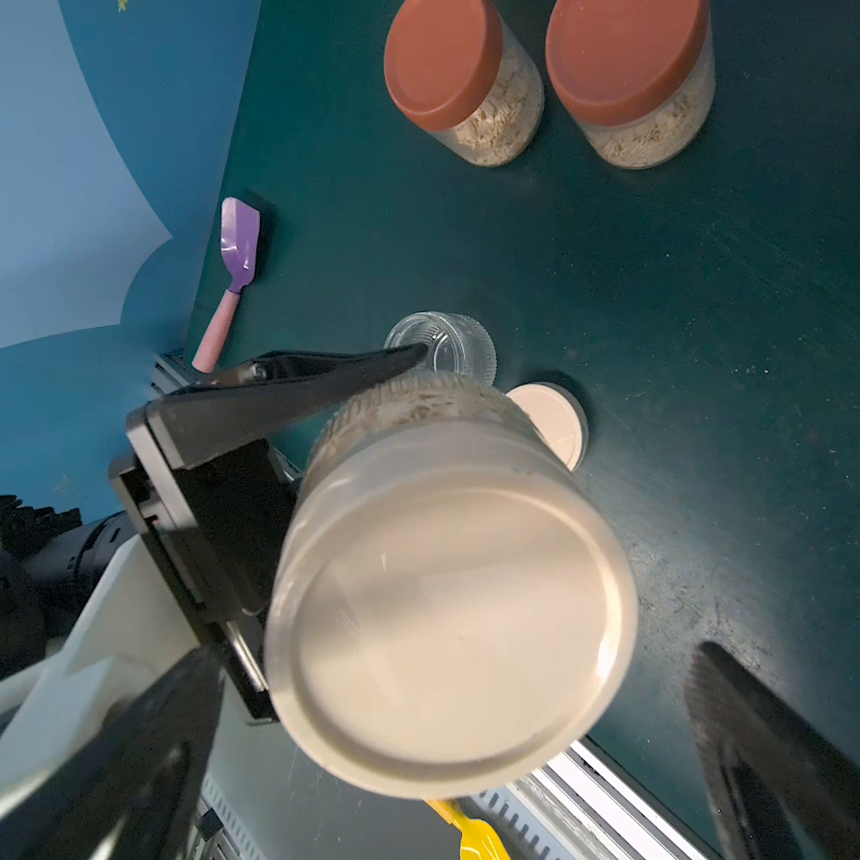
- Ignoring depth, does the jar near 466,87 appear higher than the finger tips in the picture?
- Yes.
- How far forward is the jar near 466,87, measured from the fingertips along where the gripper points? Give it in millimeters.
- 294 mm along the approach axis.
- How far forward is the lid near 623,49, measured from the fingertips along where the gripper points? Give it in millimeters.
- 242 mm along the approach axis.
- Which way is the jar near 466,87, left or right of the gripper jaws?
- My answer: right.
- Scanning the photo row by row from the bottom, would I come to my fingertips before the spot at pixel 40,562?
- Yes.
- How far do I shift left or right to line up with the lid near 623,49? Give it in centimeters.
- My estimate is 9.3 cm to the right.
